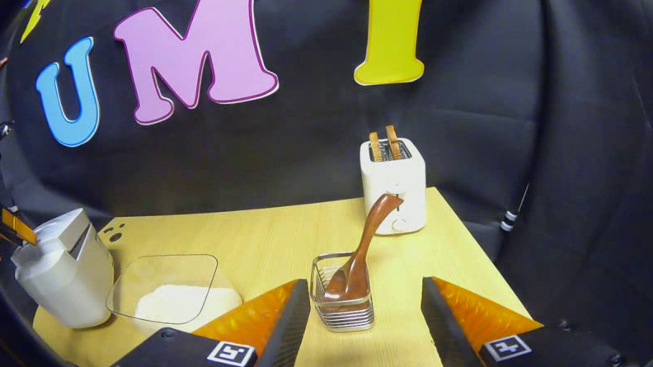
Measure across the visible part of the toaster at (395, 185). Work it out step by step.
True size ~ 11.8 cm
Endpoints: (363, 189), (424, 183)
Size in the image = sqrt((424 - 363)**2 + (189 - 183)**2) = 61 px
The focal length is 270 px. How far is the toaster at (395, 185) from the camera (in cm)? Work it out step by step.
Depth = focal length * true size / size in the image = 270 * 11.8 / 61 = 52.2 cm
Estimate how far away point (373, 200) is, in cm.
49.8
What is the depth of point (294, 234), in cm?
58.2
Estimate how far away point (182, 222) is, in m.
0.658
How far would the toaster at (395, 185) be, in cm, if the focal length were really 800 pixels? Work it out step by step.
Depth = focal length * true size / size in the image = 800 * 11.8 / 61 = 154.8 cm
